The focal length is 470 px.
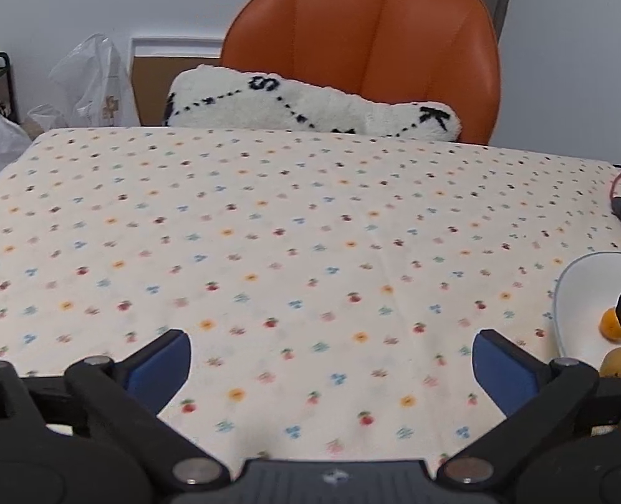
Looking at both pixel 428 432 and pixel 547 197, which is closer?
pixel 428 432

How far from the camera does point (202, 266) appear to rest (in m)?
0.298

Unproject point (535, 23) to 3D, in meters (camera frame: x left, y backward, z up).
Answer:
(-0.780, -1.335, 0.789)

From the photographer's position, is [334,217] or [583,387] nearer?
[583,387]

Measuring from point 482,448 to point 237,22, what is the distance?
79.3cm

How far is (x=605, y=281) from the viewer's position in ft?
0.948

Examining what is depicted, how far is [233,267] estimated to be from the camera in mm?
301

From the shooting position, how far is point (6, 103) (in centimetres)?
144.4

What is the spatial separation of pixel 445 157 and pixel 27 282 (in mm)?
407

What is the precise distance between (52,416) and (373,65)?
78.4cm

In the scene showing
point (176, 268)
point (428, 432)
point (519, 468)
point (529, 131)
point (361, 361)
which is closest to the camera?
point (519, 468)

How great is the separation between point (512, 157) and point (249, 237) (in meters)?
0.343

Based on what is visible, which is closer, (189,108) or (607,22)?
(189,108)

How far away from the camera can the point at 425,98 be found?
0.727 meters

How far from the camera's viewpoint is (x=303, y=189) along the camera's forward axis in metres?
0.386

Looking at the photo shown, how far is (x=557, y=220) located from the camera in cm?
39.3

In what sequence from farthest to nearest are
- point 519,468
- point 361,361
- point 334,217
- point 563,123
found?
point 563,123
point 334,217
point 361,361
point 519,468

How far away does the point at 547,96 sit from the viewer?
1.325 metres

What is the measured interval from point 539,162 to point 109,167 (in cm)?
47.0

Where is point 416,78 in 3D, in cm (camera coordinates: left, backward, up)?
(-17.7, -72.7, 29.0)

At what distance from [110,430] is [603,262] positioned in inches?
13.03

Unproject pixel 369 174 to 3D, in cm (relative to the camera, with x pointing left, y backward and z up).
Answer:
(-5.4, -42.1, 7.2)

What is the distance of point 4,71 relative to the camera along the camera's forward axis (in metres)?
1.333
